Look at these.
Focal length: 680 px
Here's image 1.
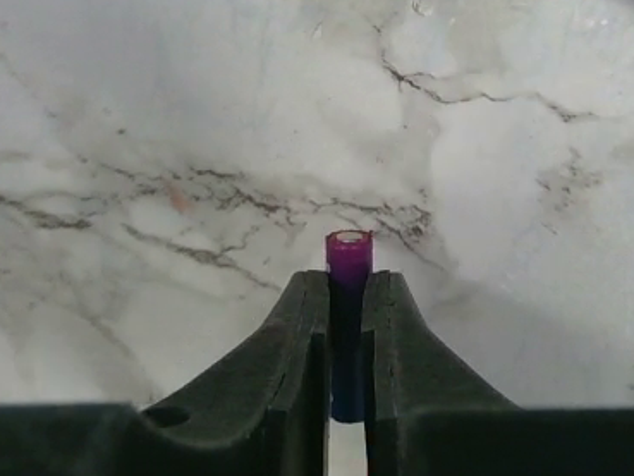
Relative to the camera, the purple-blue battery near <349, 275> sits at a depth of 13.7 cm.
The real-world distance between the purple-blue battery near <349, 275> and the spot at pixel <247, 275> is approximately 6.2 cm.
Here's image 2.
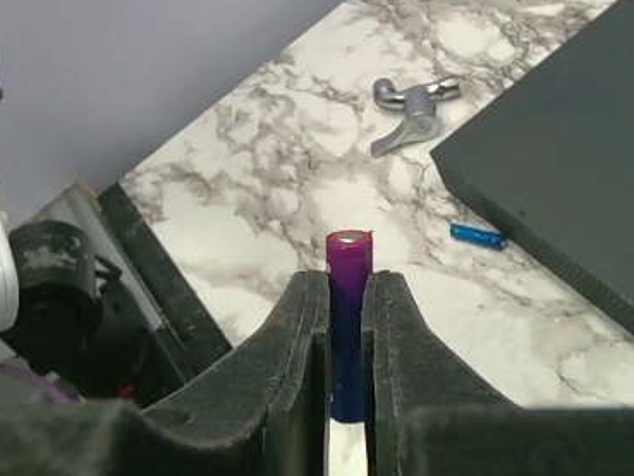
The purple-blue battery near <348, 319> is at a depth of 14.3 cm.
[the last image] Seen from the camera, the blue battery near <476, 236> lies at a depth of 48.0 cm.
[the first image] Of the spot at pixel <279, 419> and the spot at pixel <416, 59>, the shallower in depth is the spot at pixel <279, 419>.
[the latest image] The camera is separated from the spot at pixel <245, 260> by 58.8 cm.
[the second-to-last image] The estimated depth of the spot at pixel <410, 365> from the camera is 9.1 cm.
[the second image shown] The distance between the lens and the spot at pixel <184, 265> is 61.9 cm.
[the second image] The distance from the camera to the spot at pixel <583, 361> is 39.8 cm.
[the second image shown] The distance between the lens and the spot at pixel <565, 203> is 41.9 cm.
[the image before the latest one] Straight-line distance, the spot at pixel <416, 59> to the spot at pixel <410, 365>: 10.1 cm.
